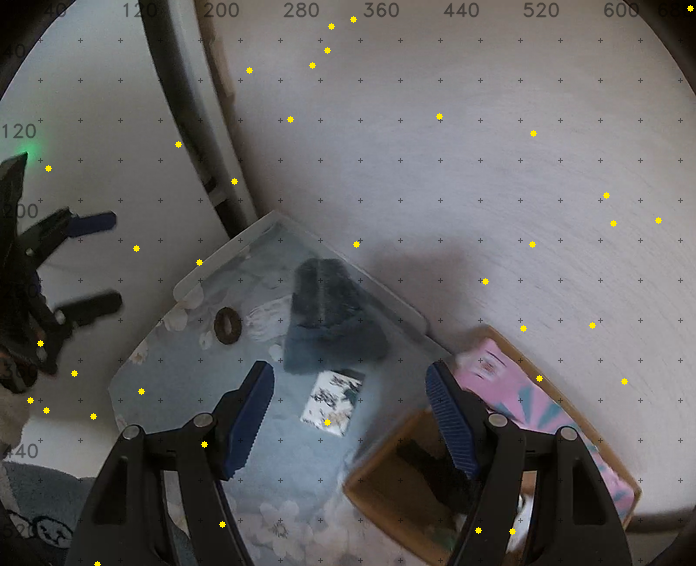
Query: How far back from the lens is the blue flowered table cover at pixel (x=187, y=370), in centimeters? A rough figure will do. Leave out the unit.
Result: 28
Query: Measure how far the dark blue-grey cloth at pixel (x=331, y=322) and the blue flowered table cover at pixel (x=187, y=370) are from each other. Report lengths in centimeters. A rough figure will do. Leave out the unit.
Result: 19
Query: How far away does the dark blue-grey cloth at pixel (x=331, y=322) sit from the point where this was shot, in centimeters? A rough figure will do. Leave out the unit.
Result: 27
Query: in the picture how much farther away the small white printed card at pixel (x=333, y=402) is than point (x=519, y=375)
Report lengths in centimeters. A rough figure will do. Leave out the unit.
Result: 7
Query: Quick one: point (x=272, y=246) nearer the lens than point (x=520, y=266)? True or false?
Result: False
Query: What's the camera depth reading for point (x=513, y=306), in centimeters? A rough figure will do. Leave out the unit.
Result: 18
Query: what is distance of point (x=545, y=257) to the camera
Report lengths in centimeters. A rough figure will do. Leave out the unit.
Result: 13
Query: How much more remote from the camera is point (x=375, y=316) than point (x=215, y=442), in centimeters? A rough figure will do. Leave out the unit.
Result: 23
